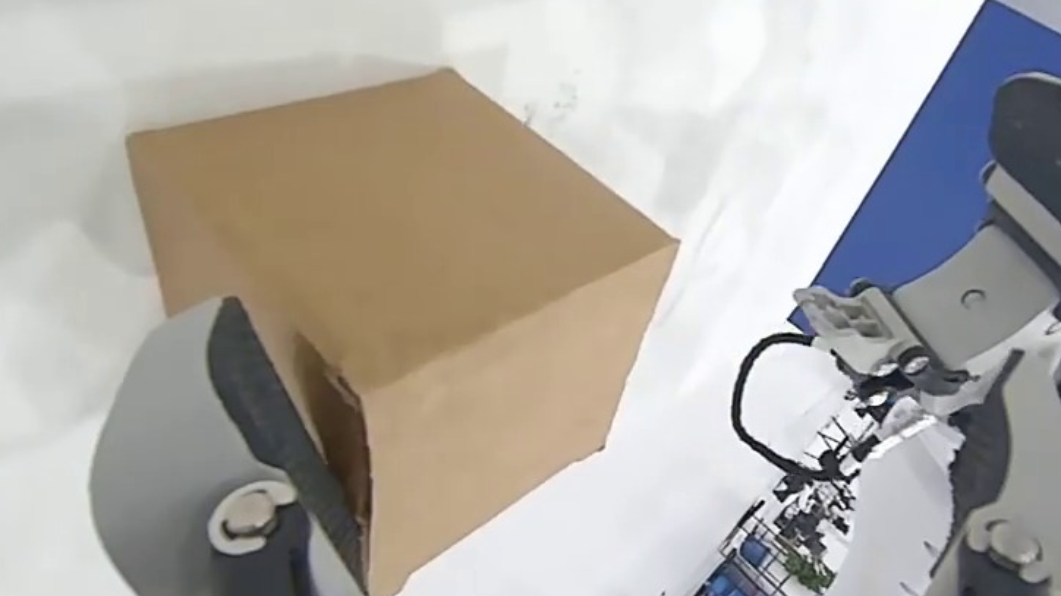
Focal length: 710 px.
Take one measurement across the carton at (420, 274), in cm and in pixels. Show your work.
Actual size ≈ 10.3 cm
Endpoints: (297, 103), (561, 470)
Size in the image = √((561 - 297)² + (470 - 103)²) = 452 px
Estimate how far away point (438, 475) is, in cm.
13.4
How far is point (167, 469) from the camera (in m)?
0.081
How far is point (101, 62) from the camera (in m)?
0.122
